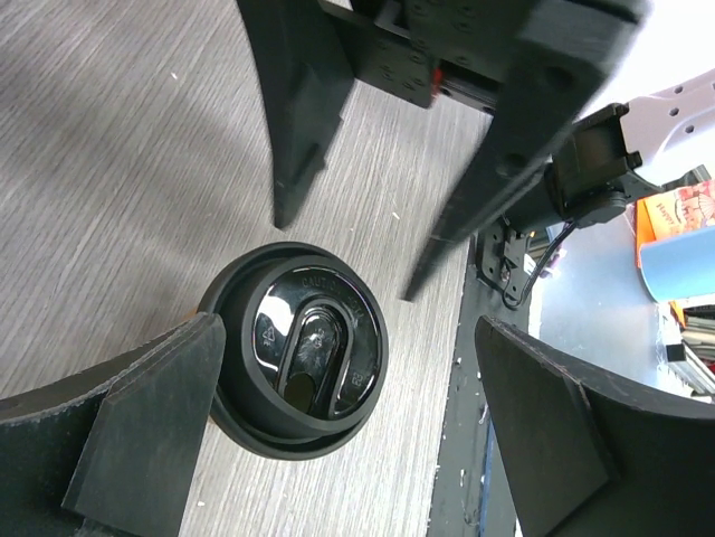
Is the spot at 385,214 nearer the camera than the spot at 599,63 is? no
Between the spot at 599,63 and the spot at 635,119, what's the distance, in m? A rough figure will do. ~0.33 m
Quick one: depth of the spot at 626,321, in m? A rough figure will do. ~0.64 m
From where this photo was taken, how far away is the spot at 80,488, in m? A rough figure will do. ~0.07 m
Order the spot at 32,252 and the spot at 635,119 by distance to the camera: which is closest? the spot at 32,252
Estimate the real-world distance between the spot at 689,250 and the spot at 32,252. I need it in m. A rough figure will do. ~0.83 m
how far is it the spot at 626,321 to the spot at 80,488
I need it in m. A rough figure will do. ~0.72 m
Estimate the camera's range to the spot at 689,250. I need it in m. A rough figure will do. ~0.68 m
